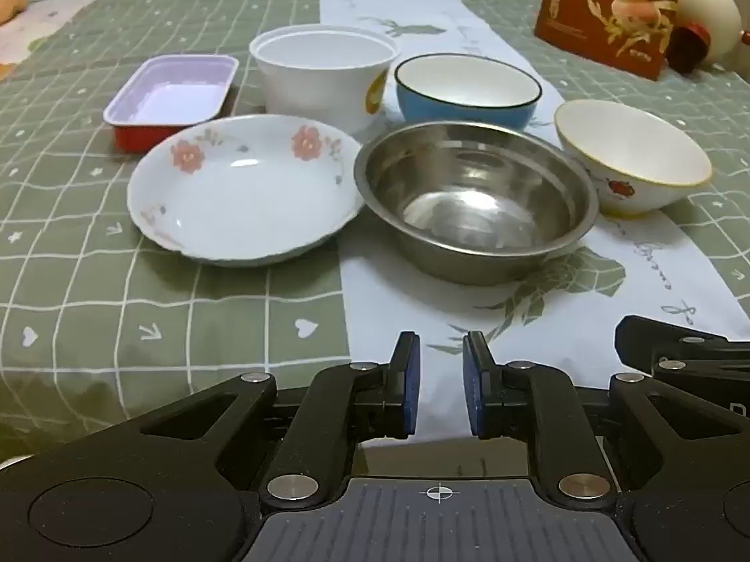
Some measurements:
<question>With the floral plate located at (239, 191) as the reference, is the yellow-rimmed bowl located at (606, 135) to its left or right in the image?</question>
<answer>Right</answer>
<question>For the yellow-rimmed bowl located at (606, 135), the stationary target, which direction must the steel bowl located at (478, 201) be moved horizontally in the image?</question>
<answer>Right</answer>
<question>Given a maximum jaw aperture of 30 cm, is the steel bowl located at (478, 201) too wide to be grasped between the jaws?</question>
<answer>No</answer>
